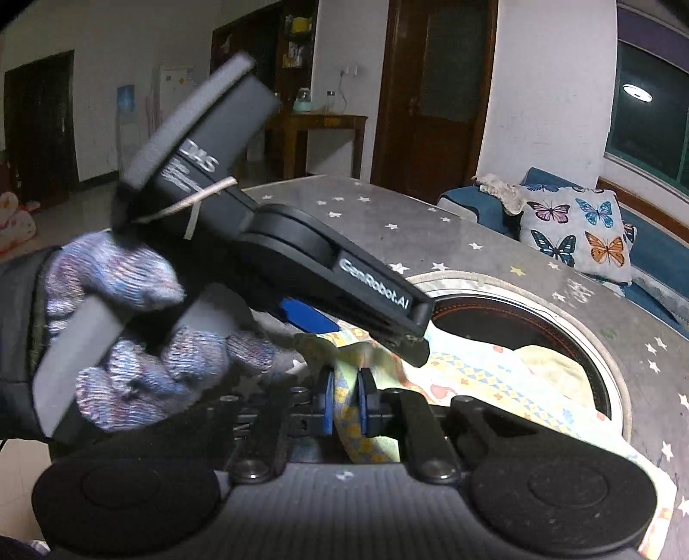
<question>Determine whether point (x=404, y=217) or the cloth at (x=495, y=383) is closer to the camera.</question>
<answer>That's the cloth at (x=495, y=383).</answer>
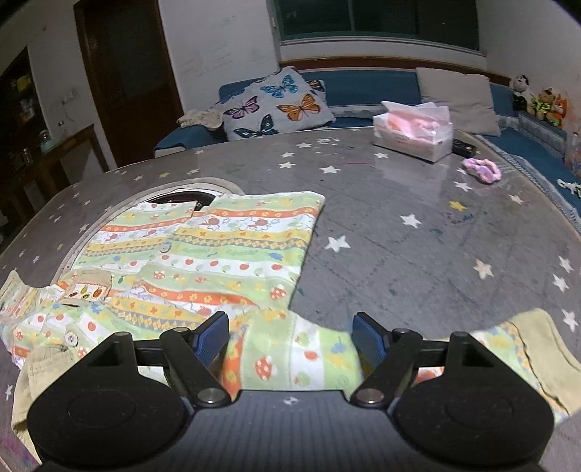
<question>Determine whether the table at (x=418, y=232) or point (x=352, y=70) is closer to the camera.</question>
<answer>That's the table at (x=418, y=232).</answer>
